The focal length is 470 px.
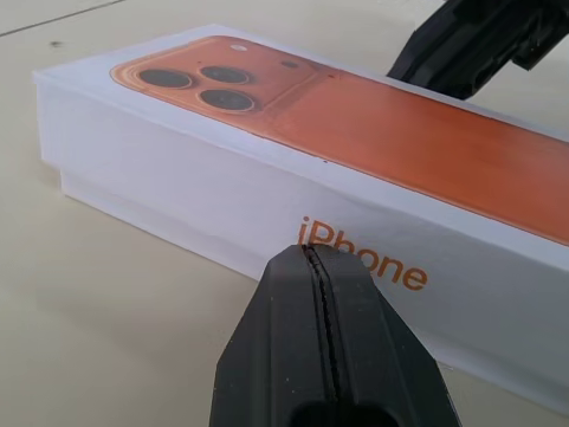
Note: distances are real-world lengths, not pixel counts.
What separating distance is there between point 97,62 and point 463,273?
0.357ft

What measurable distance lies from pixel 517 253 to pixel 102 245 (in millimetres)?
101

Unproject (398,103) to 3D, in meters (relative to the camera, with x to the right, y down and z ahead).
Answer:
(0.036, -0.035, 0.151)

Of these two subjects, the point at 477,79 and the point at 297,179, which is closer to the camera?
the point at 297,179

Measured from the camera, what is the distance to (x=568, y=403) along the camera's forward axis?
0.347 ft

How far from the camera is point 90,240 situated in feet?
0.418

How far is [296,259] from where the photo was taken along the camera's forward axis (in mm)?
90

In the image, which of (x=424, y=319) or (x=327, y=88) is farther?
(x=327, y=88)

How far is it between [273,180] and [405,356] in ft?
0.164

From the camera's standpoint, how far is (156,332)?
0.107m

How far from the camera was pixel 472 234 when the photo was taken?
0.303ft

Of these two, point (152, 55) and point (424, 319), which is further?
point (152, 55)

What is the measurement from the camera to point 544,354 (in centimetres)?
9.9

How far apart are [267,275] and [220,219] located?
34 millimetres

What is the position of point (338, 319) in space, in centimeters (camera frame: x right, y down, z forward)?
(0.8, 1.5, 6.7)

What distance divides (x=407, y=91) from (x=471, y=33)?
0.038 metres

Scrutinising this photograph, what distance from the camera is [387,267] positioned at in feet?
0.335

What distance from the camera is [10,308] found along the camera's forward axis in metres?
0.105

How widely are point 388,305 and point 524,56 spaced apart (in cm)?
16.3

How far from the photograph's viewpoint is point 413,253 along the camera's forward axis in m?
0.098

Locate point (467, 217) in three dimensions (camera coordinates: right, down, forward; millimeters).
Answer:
(37, 1, 97)
